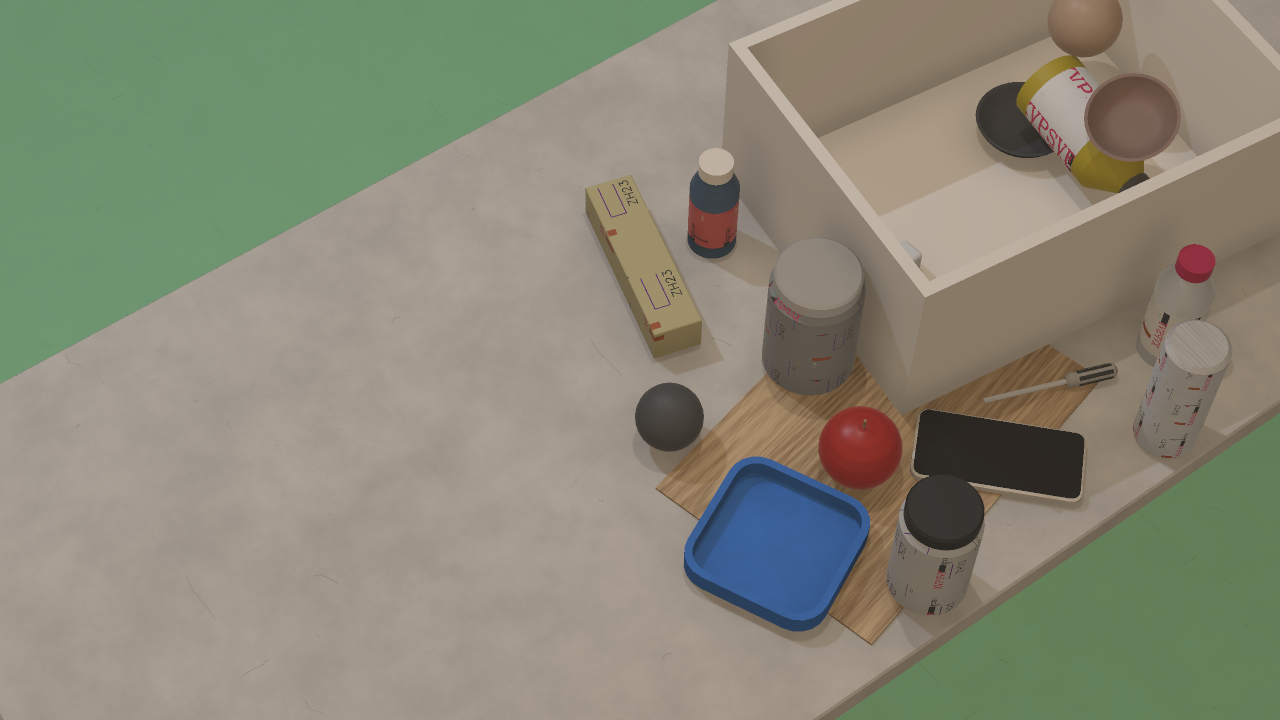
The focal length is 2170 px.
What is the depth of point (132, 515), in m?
1.760
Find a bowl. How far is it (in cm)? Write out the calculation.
Position in the image: (1132, 117)
Edges: (1084, 117), (1180, 117)
Apparent size = 1180 - 1084 = 96 px
Physical size ~ 8.0 cm
Depth = focal length * physical size / apparent size = 2170 * 8.0 / 96 = 180.8 cm
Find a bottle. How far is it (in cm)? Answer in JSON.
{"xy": [1065, 125], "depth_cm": 189.4}
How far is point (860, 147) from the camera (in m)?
1.976
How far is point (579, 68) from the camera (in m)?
2.933
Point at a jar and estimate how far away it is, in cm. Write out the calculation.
Position in the image: (935, 545)
Edges: (895, 536), (976, 554)
Apparent size = sqrt((976 - 895)**2 + (554 - 536)**2) = 83 px
Physical size ~ 6.2 cm
Depth = focal length * physical size / apparent size = 2170 * 6.2 / 83 = 162.1 cm
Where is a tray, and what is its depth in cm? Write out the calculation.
Position in the image: (776, 543)
Edges: (707, 508), (846, 577)
Apparent size = sqrt((846 - 707)**2 + (577 - 508)**2) = 155 px
Physical size ~ 12.5 cm
Depth = focal length * physical size / apparent size = 2170 * 12.5 / 155 = 175.0 cm
